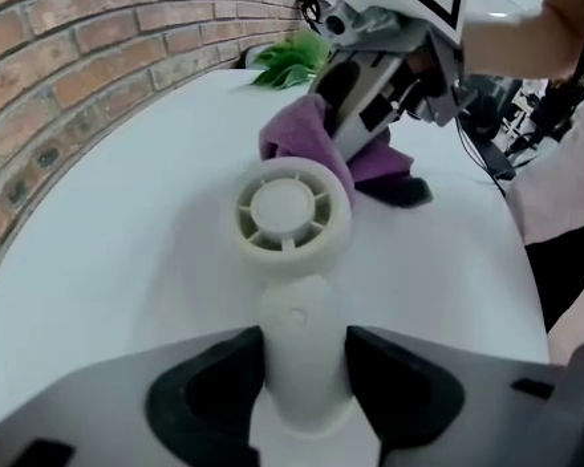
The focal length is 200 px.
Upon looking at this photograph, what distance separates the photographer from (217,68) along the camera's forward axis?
1.408 ft

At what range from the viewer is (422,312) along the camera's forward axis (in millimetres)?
116

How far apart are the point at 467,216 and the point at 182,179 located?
294 mm

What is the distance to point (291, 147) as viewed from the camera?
5.03 inches

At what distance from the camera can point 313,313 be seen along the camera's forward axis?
0.276ft

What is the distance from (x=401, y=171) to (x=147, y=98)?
0.443 metres

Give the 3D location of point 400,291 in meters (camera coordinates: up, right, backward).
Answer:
(-0.041, 0.075, -0.125)

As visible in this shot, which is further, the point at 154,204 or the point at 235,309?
the point at 154,204

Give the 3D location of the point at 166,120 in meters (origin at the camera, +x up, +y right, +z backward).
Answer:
(0.175, -0.197, -0.260)

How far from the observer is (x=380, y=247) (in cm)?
14.4

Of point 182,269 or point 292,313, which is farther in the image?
point 182,269

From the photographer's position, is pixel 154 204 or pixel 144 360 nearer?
pixel 144 360

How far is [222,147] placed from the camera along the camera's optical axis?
21.2cm

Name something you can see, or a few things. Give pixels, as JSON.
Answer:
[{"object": "handheld fan", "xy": [292, 211]}]

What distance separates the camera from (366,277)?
0.132 metres

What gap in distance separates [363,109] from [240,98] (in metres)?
0.267

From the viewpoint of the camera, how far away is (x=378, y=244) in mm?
146

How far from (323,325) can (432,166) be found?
233mm
